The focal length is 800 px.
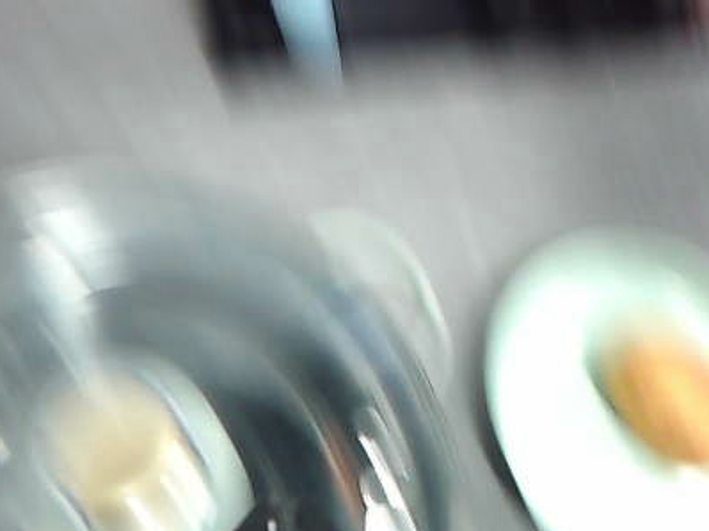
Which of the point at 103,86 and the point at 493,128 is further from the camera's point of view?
the point at 493,128

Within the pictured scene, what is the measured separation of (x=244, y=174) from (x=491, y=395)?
0.210 m

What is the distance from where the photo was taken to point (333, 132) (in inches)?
21.75

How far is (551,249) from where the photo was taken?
0.545 meters

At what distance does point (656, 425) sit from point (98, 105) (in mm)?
395

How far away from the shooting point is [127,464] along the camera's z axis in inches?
9.52

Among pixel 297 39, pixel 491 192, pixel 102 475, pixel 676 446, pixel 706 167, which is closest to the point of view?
pixel 102 475

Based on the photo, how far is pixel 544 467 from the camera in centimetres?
47.4

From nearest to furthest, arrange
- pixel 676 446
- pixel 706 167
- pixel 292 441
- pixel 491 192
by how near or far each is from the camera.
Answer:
1. pixel 292 441
2. pixel 676 446
3. pixel 491 192
4. pixel 706 167

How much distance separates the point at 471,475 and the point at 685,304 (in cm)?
19.2

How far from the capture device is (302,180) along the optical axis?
0.533 m

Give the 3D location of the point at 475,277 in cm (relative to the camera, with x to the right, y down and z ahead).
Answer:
(7.7, 0.8, 52.4)

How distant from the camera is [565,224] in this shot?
1.821 ft

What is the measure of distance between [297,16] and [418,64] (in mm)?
137

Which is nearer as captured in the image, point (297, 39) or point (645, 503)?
point (645, 503)

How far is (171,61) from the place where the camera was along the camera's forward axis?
554 millimetres

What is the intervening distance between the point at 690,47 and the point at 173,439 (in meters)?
0.540

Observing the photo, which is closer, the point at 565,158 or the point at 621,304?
the point at 621,304

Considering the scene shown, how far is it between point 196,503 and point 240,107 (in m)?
0.351

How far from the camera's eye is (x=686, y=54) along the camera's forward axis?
64.1 cm

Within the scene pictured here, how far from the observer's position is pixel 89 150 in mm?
514

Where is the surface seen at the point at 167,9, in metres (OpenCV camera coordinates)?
(-0.131, -0.178, 0.572)

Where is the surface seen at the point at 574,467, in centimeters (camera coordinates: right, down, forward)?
(12.9, 11.9, 47.8)
